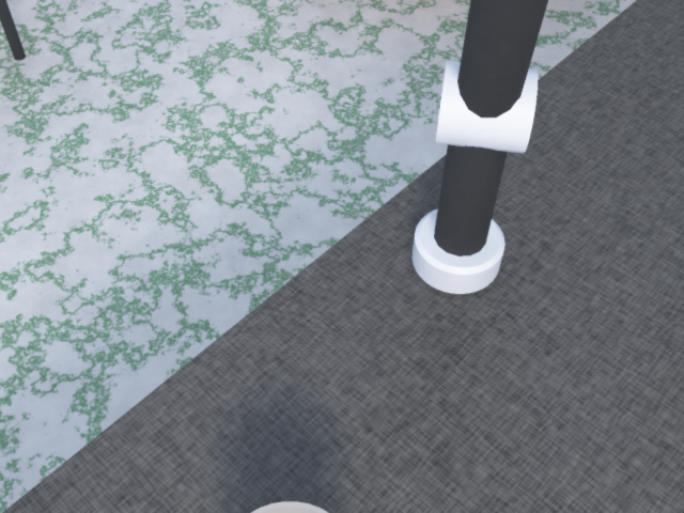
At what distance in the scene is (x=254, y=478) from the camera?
0.59m

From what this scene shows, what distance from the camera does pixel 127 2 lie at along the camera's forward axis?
2.07 meters

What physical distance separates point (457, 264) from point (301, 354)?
149 mm

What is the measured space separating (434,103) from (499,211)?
43.87 inches

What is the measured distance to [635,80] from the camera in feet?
2.90

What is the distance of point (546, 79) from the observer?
2.898 feet

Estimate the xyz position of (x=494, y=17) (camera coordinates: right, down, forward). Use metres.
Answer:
(0.088, -0.138, 0.472)

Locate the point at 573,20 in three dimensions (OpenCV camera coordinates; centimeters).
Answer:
(57.2, -58.2, 203.2)

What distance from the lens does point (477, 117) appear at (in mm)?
561

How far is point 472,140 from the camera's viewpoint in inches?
22.66

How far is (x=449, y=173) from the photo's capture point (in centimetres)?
62.4

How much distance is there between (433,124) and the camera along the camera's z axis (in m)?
1.79

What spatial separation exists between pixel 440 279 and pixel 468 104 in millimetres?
181

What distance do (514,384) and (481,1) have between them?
1.013 feet

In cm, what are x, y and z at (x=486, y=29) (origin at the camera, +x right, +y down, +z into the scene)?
(8.5, -13.4, 48.4)

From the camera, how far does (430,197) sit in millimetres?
773

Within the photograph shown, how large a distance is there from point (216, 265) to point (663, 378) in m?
1.01

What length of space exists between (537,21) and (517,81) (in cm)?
5.4
